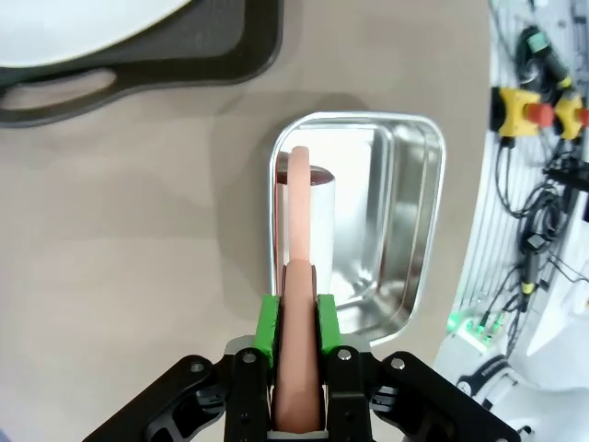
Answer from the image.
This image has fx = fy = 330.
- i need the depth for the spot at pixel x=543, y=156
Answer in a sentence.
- The camera is separated from the spot at pixel x=543, y=156 by 22.3 in.
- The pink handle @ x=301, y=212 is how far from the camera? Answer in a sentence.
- Measured from the camera, the pink handle @ x=301, y=212 is 6.9 in away.
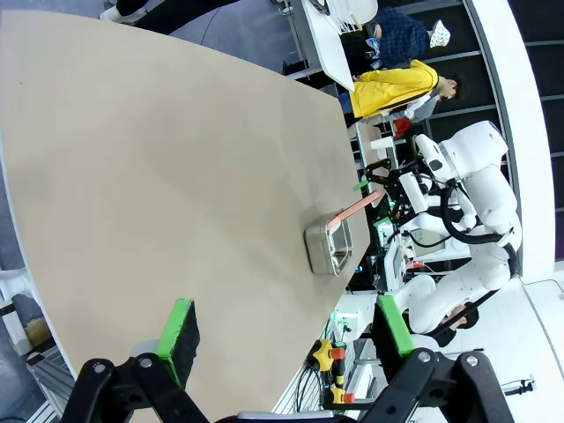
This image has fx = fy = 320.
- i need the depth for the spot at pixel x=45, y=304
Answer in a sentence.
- The camera is separated from the spot at pixel x=45, y=304 by 8.1 in.
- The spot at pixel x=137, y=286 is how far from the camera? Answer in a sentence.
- Measured from the camera, the spot at pixel x=137, y=286 is 11.7 in away.
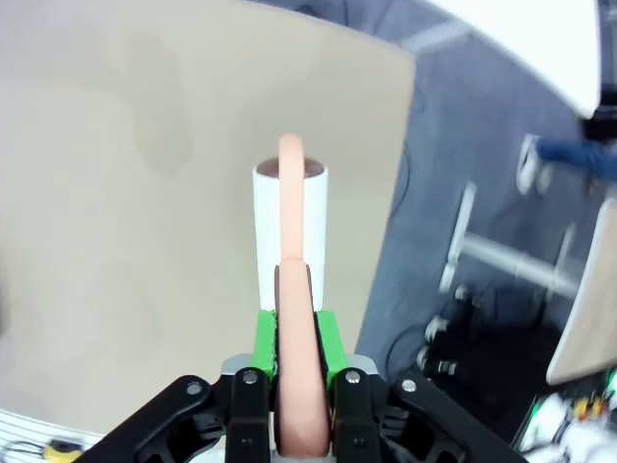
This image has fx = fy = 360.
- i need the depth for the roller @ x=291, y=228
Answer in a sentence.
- The camera is separated from the roller @ x=291, y=228 by 7.4 in.
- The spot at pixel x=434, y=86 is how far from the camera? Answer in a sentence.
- Measured from the camera, the spot at pixel x=434, y=86 is 54.4 in away.
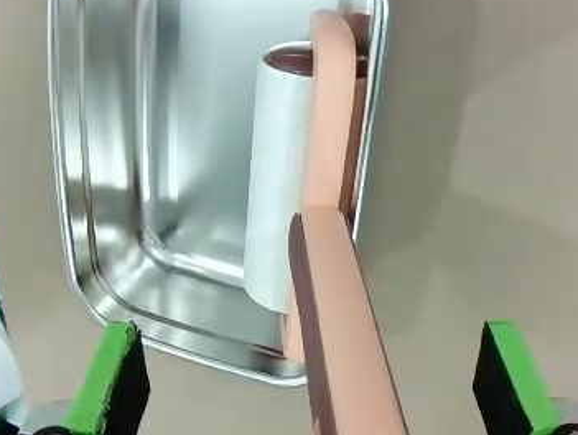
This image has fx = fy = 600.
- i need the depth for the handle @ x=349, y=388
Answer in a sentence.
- The camera is separated from the handle @ x=349, y=388 by 5.0 in.
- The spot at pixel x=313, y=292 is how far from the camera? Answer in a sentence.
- Measured from the camera, the spot at pixel x=313, y=292 is 6.3 in away.
